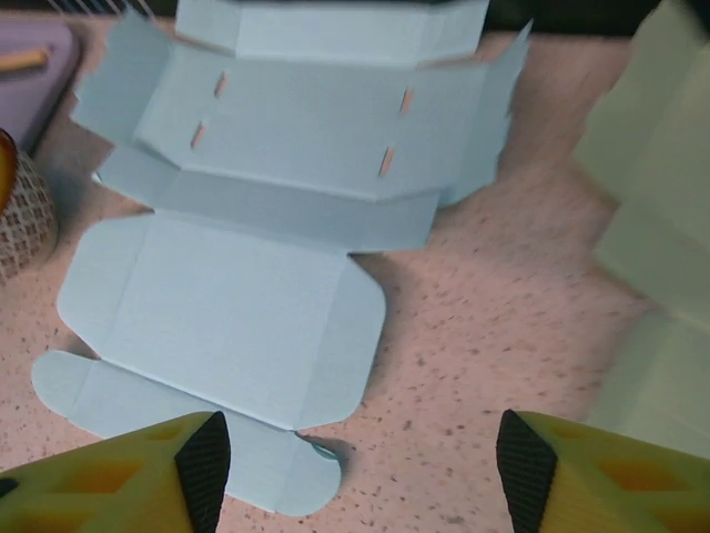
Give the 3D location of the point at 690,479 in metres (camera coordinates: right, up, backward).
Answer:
(0.048, -0.030, -0.062)

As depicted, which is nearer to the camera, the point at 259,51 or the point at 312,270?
the point at 312,270

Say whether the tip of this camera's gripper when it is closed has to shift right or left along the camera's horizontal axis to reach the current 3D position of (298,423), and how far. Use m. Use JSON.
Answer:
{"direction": "left", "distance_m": 0.032}

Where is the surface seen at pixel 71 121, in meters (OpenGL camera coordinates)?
(-0.235, 0.123, -0.354)

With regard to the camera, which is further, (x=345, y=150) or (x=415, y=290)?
(x=345, y=150)

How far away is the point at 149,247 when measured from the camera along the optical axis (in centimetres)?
29.3

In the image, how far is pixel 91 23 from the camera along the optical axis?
389 millimetres

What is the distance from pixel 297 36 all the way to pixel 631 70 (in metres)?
0.225

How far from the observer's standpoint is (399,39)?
11.72 inches

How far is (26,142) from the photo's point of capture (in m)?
0.348

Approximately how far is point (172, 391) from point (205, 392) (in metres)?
0.022

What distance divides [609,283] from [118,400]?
0.285 metres

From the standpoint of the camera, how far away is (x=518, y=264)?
0.758ft

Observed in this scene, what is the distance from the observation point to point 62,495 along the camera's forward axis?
0.197 feet

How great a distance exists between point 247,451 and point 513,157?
0.729ft

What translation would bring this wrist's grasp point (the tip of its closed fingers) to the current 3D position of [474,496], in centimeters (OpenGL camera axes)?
(5.4, -7.1, -10.8)

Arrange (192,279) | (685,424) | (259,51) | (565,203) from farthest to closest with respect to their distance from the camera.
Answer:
(259,51) → (192,279) → (565,203) → (685,424)

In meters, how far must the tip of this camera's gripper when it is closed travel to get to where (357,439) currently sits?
0.139

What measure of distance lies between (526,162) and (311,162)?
0.434 ft

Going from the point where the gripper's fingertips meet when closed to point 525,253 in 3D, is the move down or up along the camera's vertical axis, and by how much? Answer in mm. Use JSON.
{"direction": "up", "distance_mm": 44}

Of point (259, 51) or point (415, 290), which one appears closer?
point (415, 290)

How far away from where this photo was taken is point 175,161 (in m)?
0.312

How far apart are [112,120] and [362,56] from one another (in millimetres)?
185

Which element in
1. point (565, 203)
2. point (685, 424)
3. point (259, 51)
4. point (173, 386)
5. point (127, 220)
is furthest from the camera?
point (259, 51)

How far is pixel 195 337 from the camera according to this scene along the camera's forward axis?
0.263m

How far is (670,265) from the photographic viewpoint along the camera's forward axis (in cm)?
20.9

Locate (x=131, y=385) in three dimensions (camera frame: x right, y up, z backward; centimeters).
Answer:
(-13.7, -7.0, -26.3)
